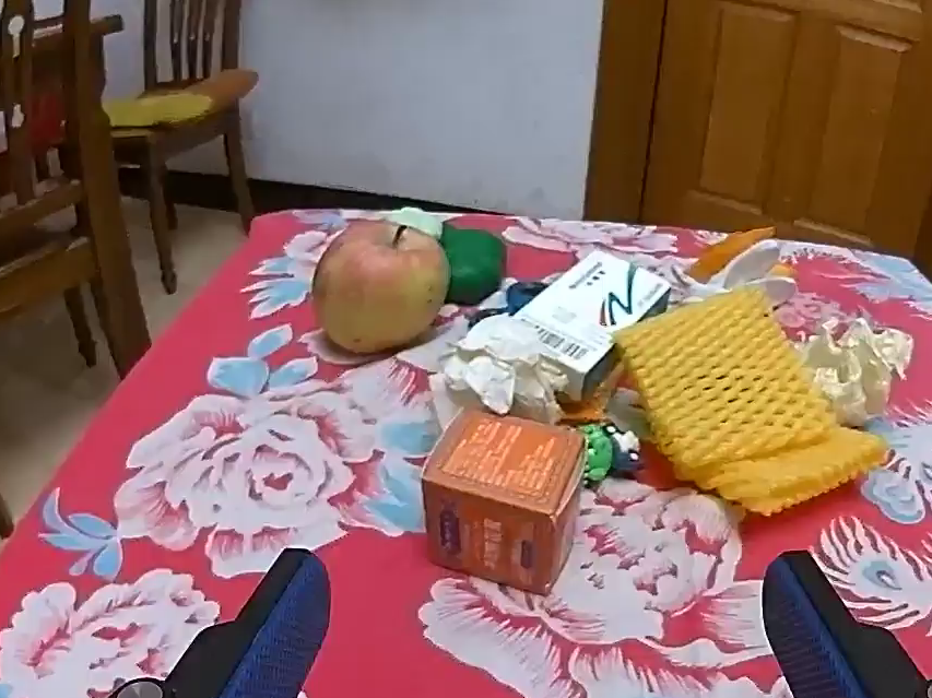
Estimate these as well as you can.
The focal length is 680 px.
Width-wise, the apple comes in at 2.7in.
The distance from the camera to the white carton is 13.5in.
